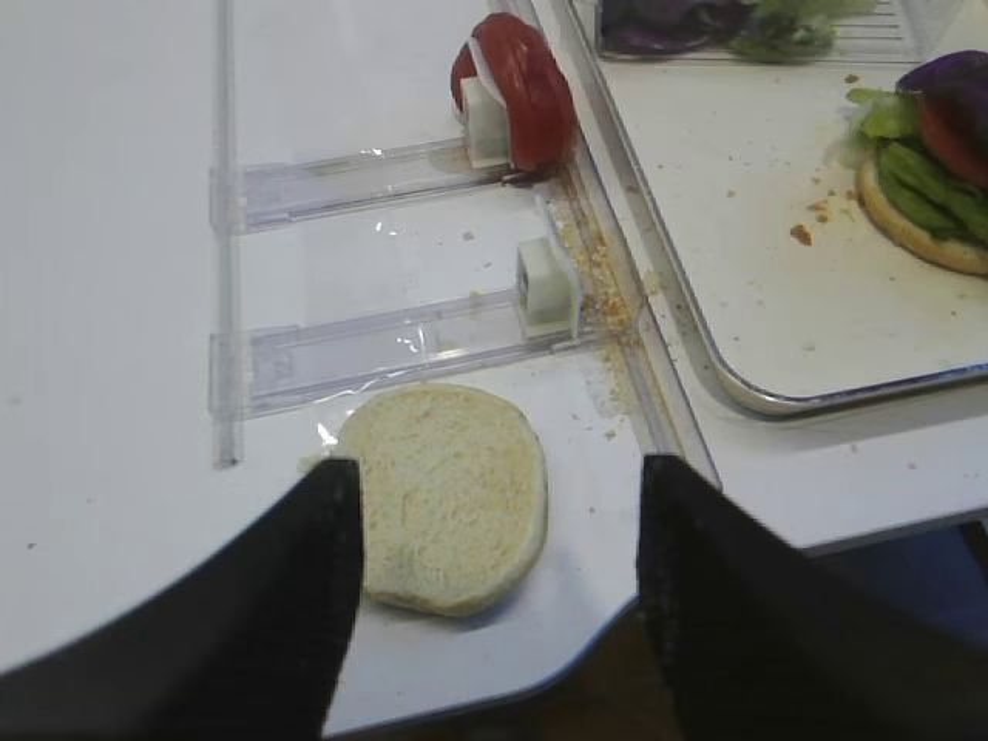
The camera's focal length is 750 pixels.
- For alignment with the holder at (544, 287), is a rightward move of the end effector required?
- yep
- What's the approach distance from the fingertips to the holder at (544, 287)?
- Looks like 18.1 cm.
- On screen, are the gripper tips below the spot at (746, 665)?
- Nope.
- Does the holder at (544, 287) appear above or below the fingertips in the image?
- In the image, the holder at (544, 287) is above the fingertips.
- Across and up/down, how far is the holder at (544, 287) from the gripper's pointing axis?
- It's 2.0 cm right and 2.1 cm down.
